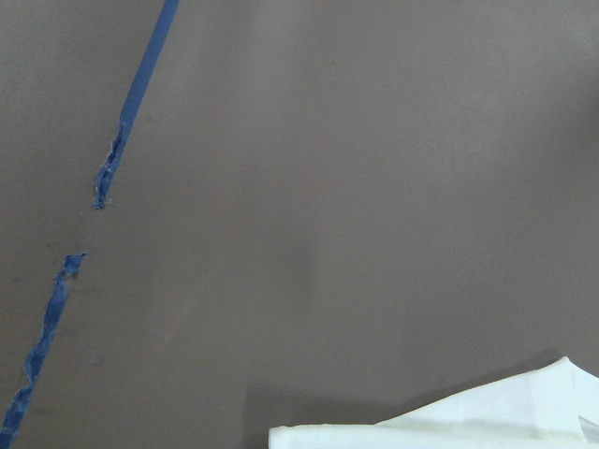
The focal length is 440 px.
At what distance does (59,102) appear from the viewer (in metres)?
0.278

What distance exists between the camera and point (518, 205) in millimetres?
289

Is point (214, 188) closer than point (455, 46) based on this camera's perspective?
Yes

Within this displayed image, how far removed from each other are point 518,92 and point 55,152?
1.040ft

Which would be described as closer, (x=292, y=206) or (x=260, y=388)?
(x=260, y=388)

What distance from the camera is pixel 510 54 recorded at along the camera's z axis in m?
0.323

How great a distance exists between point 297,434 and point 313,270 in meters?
0.091

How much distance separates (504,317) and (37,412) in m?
0.270

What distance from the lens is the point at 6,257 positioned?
249 mm

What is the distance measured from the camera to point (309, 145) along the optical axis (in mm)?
287

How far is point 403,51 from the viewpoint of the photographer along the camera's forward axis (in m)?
0.314

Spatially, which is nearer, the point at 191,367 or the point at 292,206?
the point at 191,367

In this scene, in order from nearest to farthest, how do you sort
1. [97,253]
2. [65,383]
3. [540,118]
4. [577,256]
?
[65,383] < [97,253] < [577,256] < [540,118]

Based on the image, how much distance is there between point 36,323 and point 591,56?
421 mm

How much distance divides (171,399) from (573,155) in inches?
12.03

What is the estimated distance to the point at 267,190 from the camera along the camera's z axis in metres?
0.275

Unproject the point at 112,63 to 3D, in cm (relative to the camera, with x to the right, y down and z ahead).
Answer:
(-12.4, -10.9, 28.9)

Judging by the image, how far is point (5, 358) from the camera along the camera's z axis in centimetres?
23.4

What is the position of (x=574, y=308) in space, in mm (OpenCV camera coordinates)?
(173, 51, 274)

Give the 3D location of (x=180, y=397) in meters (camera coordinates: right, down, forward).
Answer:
(-0.065, 0.093, 0.237)

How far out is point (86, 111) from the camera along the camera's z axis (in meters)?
0.278

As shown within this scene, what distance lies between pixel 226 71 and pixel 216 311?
161 millimetres

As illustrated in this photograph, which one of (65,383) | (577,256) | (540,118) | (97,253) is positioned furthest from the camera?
(540,118)
